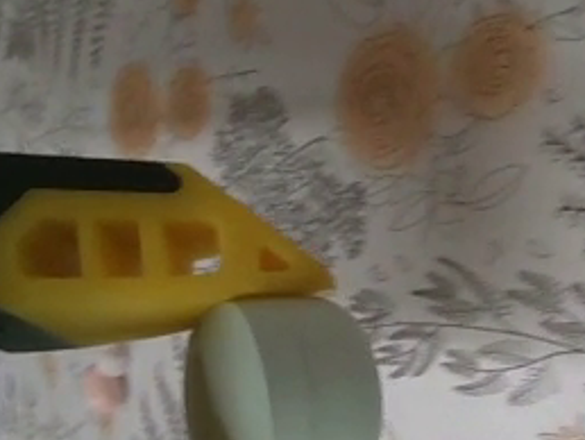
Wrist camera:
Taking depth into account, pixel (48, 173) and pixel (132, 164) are 1.4cm apart.
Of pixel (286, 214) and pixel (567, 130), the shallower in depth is pixel (567, 130).
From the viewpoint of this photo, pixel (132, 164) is 16.4cm away.
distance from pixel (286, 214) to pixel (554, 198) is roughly 10.6cm
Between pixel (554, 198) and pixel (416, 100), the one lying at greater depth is pixel (416, 100).
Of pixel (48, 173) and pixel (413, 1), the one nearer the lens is pixel (48, 173).
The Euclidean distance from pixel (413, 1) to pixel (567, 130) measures 6.5cm.
